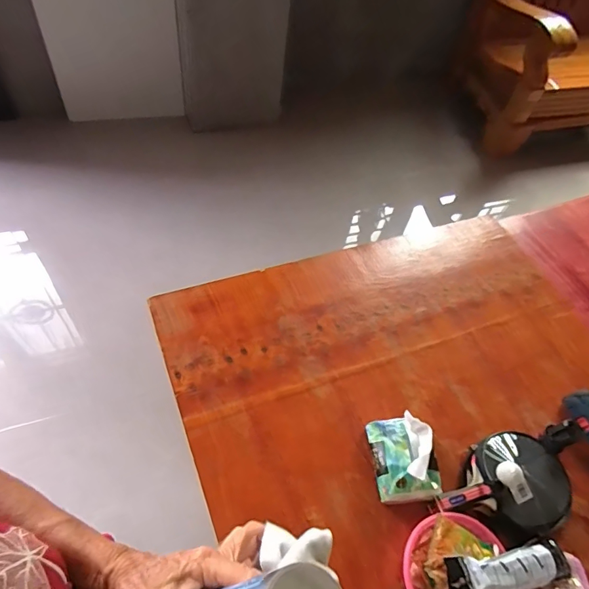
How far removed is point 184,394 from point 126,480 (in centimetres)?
52.7

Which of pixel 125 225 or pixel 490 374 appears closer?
pixel 490 374

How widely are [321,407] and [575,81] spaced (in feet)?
7.207

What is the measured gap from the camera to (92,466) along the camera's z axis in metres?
1.167

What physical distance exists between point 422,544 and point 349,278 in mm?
558

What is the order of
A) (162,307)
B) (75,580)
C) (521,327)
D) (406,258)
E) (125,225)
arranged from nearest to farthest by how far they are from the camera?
1. (75,580)
2. (162,307)
3. (521,327)
4. (406,258)
5. (125,225)

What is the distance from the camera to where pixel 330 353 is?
906 millimetres

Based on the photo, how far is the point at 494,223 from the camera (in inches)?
47.93

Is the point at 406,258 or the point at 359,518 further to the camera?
the point at 406,258

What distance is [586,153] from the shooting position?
8.043ft

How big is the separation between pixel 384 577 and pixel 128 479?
30.23 inches

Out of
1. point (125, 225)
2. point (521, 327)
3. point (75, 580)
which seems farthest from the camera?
point (125, 225)

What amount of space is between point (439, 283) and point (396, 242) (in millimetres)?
172

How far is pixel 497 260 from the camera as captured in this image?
1127mm

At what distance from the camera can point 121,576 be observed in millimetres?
307

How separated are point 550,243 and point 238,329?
87.0 centimetres

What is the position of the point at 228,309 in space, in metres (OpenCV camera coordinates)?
(-0.140, 0.034, 0.927)

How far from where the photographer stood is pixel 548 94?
2136mm

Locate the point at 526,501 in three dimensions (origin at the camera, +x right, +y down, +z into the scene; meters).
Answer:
(0.386, 0.347, 0.734)

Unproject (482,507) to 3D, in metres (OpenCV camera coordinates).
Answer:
(0.315, 0.361, 0.737)

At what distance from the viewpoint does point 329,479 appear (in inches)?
29.40

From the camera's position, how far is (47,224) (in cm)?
183.0

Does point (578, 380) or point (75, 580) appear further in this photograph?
point (578, 380)
